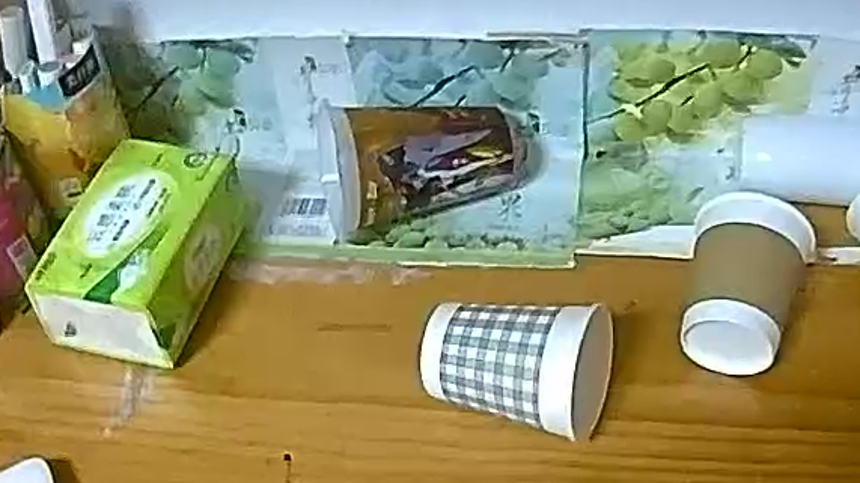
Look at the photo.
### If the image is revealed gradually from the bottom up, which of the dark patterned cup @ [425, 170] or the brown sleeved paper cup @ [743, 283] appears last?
The dark patterned cup

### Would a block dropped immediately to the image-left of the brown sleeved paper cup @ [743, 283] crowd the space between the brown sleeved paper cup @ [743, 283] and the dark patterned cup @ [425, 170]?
Yes

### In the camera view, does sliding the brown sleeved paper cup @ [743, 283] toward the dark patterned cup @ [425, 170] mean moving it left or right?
Left

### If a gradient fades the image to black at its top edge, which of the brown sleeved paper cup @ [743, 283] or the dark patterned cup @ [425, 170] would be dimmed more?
The dark patterned cup

